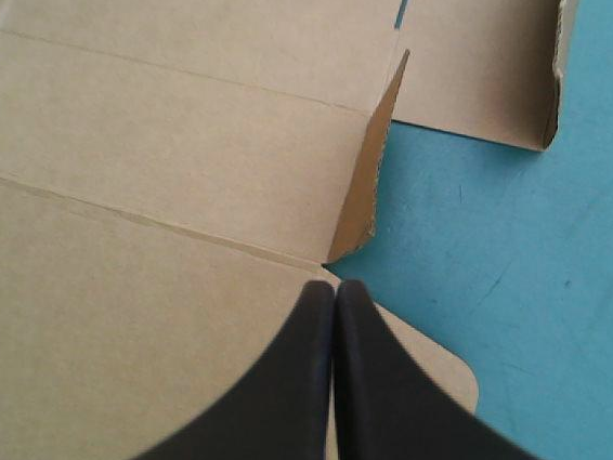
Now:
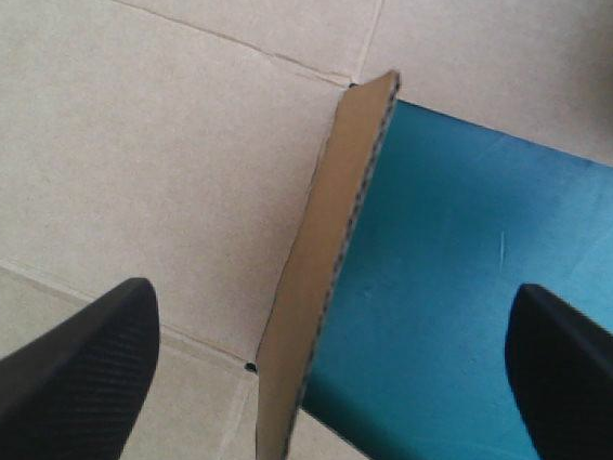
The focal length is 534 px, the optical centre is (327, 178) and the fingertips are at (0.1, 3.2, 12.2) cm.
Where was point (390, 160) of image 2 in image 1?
[394, 153]
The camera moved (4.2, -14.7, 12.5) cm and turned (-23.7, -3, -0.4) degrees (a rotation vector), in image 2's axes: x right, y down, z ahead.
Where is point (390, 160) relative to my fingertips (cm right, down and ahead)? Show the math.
In image 1: (394, 153)
Lens distortion: small
With the camera's turn undone = (394, 153) rotated by (23.7, 3, 0.4) degrees = (434, -88)
Parallax in y = -88 − 160 = -248 px
Pixels from centre = -88 − 178 = -266 px
Depth = (focal length × move down − pixels from centre × move ahead) ÷ parallax = (534 × (-14.7) − (-266) × 12.5) ÷ (-248) = (-7849.8 − (-3325)) ÷ (-248) = -4524.8 ÷ (-248) = 18.2 cm
Right of the camera = (x − centre x) × depth ÷ focal length = (390 − 327) × 18.2 ÷ 534 = 2.1 cm
Down from the camera = (y − centre y) × depth ÷ focal length = (160 − 178) × 18.2 ÷ 534 = -0.6 cm
Offset = (right, down, depth) − fingertips = (2.1, -0.6, 18.2) − (0.1, 3.2, 12.2) = (2.0, -3.8, 6.0) cm
Between the fingers? no
